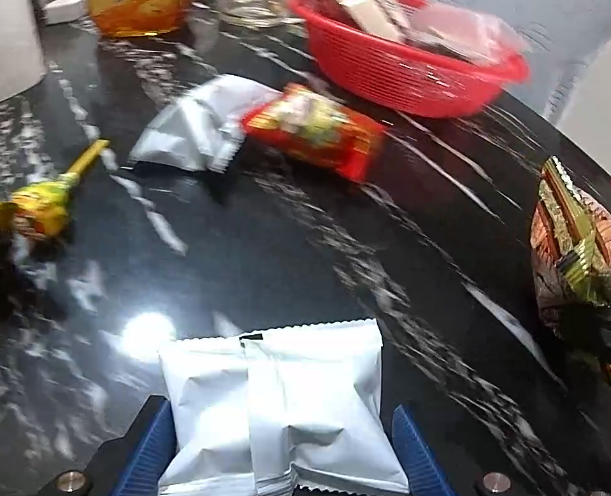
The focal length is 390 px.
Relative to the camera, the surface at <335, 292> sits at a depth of 15.4 centimeters.
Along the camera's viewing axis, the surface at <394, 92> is 23.0 centimeters out.
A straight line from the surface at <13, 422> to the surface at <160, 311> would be 7.1 centimeters long.
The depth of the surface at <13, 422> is 9.9 centimeters.
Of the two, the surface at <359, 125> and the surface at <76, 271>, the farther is the surface at <359, 125>.
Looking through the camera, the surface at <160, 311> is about 13.7 centimeters away.
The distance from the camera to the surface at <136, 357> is 12.5 centimeters.
